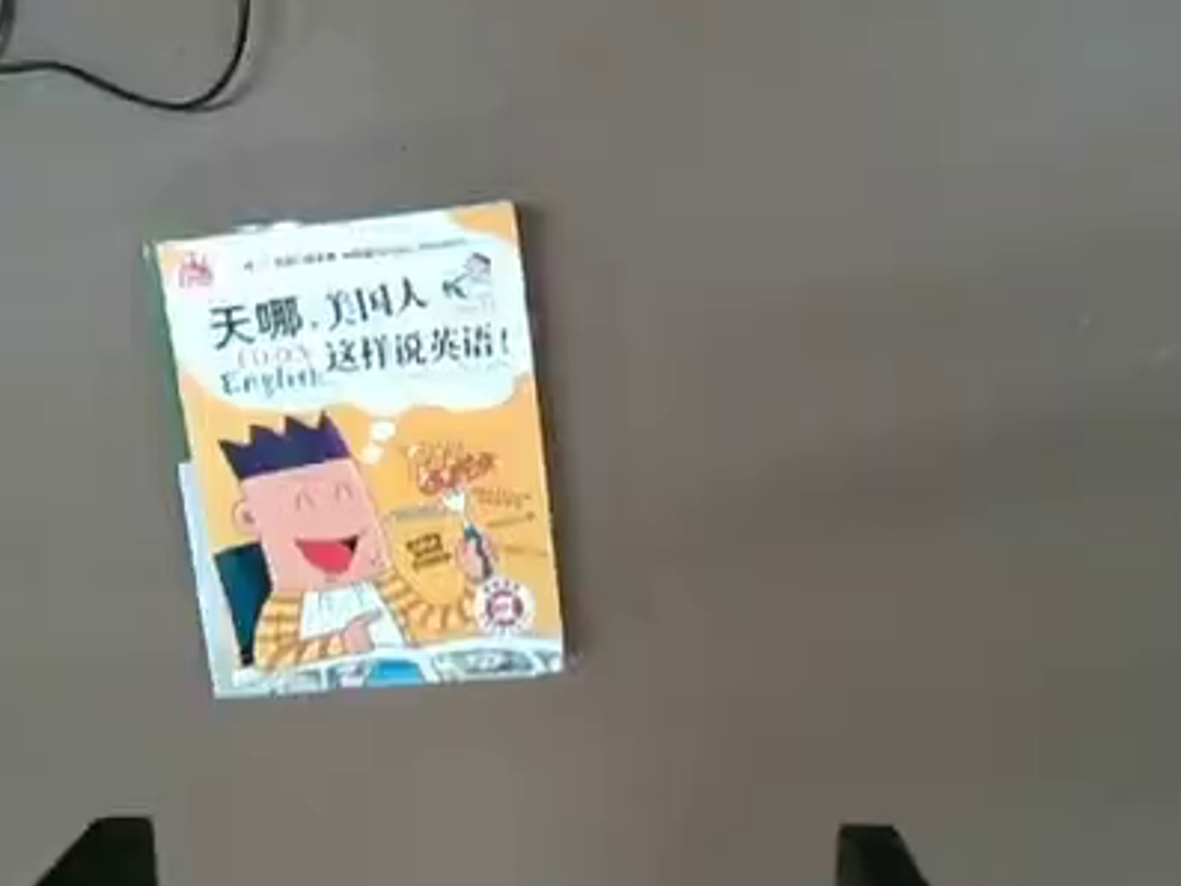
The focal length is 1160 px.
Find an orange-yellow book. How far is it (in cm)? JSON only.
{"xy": [373, 450], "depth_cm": 57.5}
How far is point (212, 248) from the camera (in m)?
0.556
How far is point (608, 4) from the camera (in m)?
0.557
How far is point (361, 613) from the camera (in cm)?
59.3
